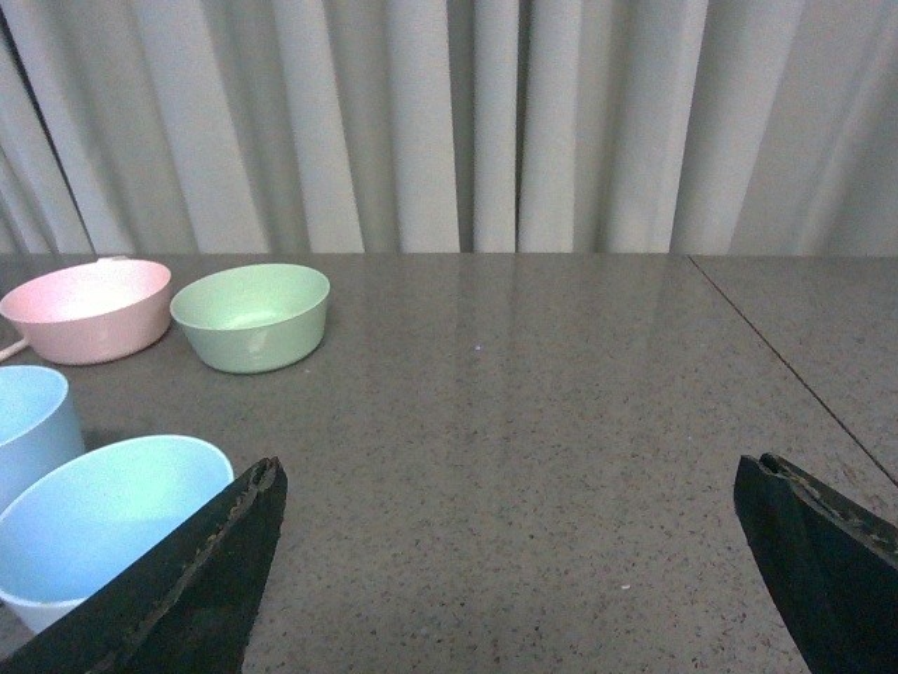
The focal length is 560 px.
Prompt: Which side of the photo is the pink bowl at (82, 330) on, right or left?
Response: Left.

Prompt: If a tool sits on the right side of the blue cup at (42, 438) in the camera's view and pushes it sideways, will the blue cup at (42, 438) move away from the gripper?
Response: Yes.

